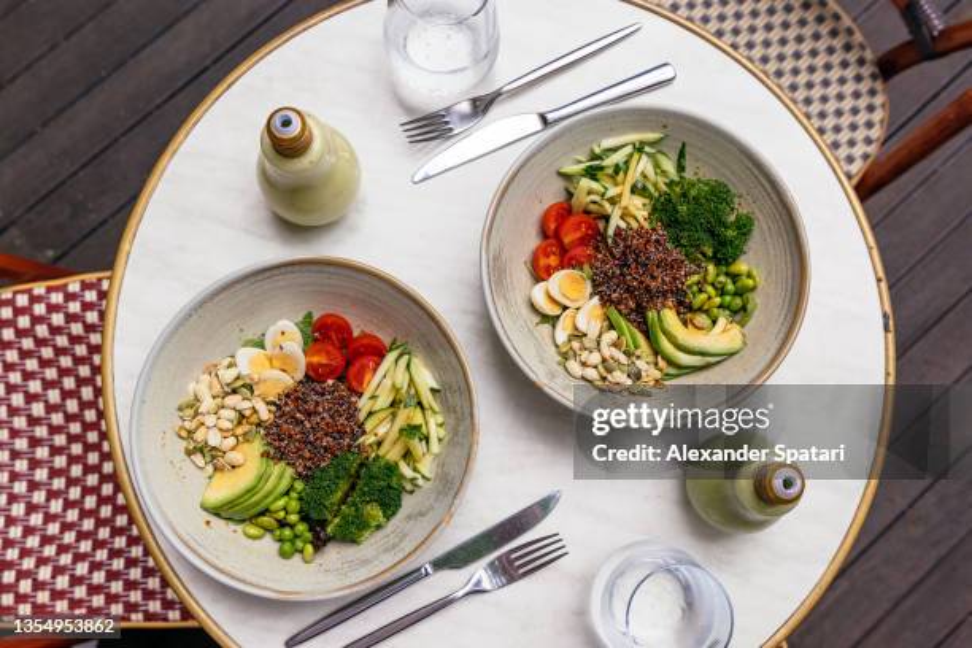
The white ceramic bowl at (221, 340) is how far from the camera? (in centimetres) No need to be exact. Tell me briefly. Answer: Looks like 97 cm.
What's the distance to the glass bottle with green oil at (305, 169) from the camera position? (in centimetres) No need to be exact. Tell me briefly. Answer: Its depth is about 91 cm.
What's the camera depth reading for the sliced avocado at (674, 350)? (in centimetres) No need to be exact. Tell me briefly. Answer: About 96 cm from the camera.
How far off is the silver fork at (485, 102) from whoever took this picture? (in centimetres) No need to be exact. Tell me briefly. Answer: It's 102 cm away.
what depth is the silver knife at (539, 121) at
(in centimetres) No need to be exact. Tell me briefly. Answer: 102 cm, roughly.
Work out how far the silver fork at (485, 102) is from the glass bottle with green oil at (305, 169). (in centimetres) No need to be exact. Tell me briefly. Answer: I get 17 cm.
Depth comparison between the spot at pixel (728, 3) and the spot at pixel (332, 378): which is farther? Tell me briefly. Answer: My answer is the spot at pixel (728, 3).
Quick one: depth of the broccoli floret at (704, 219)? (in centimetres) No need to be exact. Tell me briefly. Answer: Its depth is about 98 cm.
